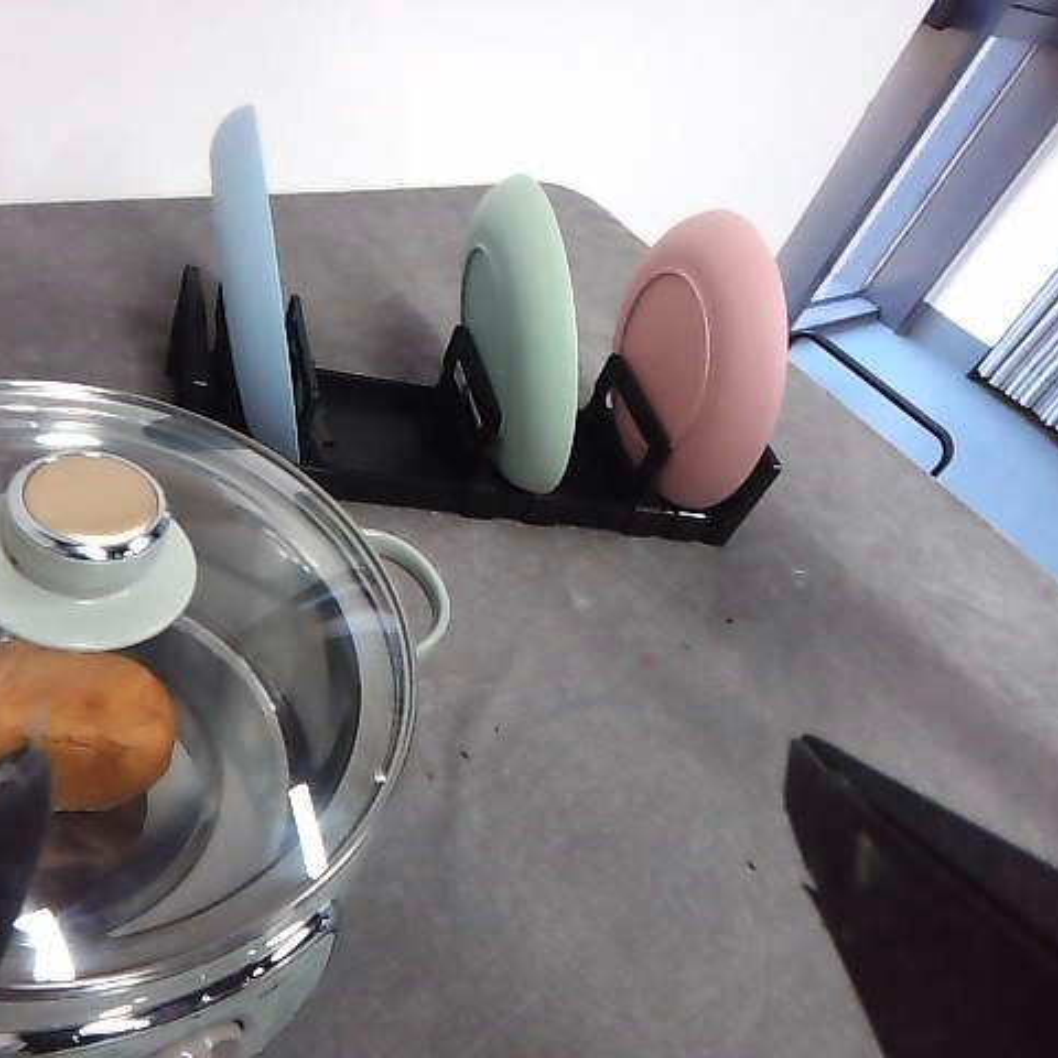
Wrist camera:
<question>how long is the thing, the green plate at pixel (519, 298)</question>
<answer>Approximately 194 mm.</answer>
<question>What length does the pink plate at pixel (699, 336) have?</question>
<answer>Probably 176 mm.</answer>
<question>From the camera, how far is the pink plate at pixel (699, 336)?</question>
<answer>631 mm, roughly.</answer>
